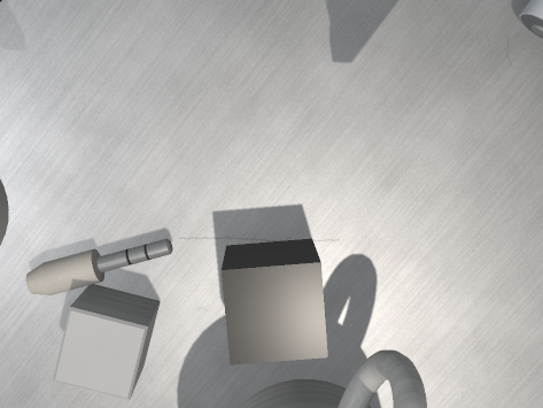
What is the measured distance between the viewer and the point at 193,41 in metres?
0.229

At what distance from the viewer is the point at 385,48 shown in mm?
231

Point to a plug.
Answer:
(88, 267)

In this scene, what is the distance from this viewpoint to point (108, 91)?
0.761 ft

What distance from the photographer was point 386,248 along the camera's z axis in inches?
9.67

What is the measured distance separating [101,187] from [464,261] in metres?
0.148

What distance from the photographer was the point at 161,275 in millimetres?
246

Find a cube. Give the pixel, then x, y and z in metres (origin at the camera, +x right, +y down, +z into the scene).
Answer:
(106, 340), at (-0.060, 0.049, 0.219)

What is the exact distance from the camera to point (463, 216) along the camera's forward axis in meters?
0.244

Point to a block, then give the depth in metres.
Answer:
[273, 301], 0.212 metres

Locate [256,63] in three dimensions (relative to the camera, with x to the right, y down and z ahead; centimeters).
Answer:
(-0.6, -5.4, 23.1)

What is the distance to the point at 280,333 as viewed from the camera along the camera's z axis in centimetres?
21.5

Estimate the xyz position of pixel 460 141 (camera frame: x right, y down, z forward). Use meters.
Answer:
(0.074, -0.024, 0.238)

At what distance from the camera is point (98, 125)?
0.234 m
